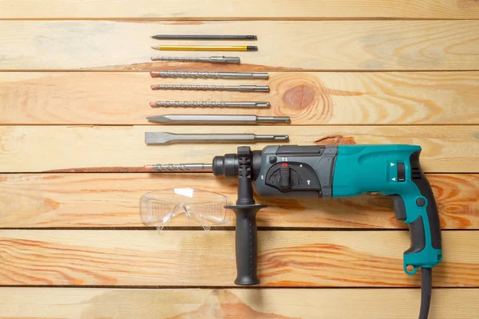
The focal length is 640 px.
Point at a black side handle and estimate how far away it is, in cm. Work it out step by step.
Location: (245, 222)
Edges: (243, 146), (247, 285)
Apparent span = √((247 - 243)² + (285 - 146)²) = 139 px
True span ≈ 22.6 cm
Depth = focal length · true span / apparent span = 640 · 22.6 / 139 = 104.1 cm
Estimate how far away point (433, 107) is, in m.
1.130
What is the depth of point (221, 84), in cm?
112.9
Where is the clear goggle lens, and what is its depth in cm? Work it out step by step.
Location: (184, 204)
Edges: (140, 206), (226, 210)
Apparent span = √((226 - 140)² + (210 - 206)²) = 86 px
True span ≈ 14.9 cm
Depth = focal length · true span / apparent span = 640 · 14.9 / 86 = 110.9 cm
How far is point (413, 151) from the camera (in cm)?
104.4
